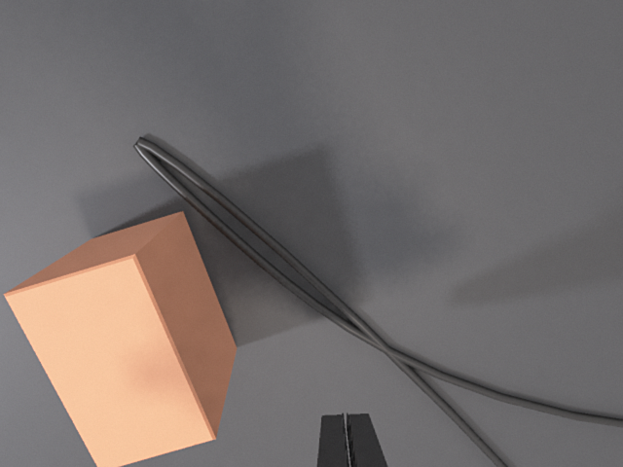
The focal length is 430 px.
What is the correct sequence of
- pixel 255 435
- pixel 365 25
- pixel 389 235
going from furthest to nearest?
pixel 255 435 → pixel 389 235 → pixel 365 25

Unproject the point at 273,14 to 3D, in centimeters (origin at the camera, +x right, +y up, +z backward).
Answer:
(-1.5, 8.3, -16.3)

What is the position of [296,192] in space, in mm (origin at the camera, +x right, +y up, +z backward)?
(-6, 17, -182)

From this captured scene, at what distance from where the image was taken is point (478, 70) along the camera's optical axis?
0.565 ft

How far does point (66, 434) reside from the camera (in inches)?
8.22

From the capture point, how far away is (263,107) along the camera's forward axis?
17.2 cm

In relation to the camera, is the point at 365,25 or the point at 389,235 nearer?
the point at 365,25

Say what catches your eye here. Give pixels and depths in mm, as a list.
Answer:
- box [131, 341]: 132 mm

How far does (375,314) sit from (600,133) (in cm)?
12.3

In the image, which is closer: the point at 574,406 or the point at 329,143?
the point at 329,143

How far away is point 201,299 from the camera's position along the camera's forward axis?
0.17 meters

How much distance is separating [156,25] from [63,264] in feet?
0.31

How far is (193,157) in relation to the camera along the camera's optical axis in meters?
0.18

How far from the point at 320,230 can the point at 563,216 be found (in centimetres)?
10.7

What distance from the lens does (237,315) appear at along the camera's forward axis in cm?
19.6

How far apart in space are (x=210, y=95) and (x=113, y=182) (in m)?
0.05

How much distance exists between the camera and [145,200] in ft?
0.59

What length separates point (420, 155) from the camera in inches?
7.09
